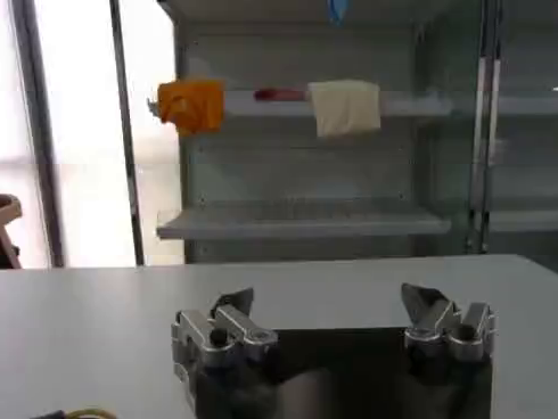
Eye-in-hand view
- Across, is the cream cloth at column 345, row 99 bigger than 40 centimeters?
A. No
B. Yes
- A
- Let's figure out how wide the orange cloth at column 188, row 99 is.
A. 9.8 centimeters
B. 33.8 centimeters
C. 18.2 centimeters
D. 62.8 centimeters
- C
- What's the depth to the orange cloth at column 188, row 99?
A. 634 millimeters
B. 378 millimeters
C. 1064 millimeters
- C
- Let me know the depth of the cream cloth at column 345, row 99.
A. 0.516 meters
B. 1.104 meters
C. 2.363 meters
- B
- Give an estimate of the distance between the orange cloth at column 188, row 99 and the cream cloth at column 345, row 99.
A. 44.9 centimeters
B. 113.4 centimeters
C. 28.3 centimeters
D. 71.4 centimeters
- A
